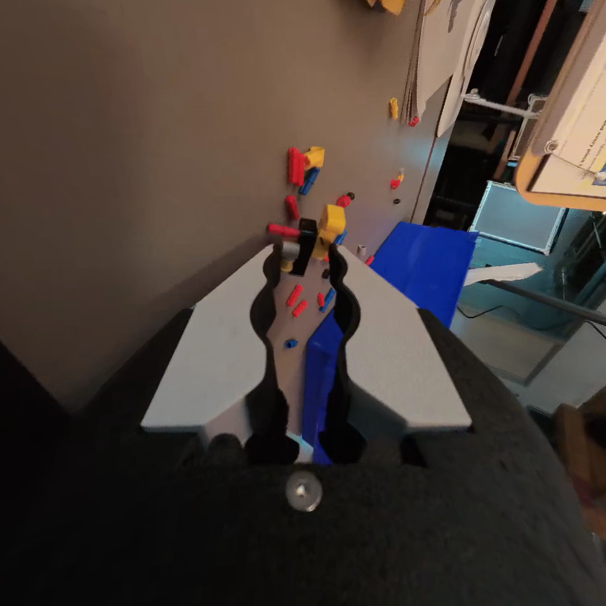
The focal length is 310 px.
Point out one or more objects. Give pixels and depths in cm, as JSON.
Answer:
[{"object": "table", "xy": [103, 93], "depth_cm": 6.7}]

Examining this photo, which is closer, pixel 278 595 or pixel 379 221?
pixel 278 595

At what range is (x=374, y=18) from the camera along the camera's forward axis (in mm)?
153

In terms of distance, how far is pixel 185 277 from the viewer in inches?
4.45

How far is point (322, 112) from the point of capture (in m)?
0.147

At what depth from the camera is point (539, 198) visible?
39.4 cm

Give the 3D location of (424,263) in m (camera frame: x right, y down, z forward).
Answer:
(0.139, -0.047, 0.344)

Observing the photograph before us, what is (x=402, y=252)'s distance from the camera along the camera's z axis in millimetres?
367

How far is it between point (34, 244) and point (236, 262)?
0.242 ft

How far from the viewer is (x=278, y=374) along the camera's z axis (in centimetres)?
23.8

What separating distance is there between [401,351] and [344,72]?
149 mm

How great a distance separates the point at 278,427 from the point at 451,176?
1974 millimetres

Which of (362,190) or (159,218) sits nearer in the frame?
(159,218)

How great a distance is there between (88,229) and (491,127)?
187.8cm

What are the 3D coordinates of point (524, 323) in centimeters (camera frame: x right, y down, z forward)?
(297.5, 25.0, 407.4)

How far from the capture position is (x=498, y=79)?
125.5cm

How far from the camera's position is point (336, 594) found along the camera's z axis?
0.043 meters

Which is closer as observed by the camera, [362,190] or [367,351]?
[367,351]
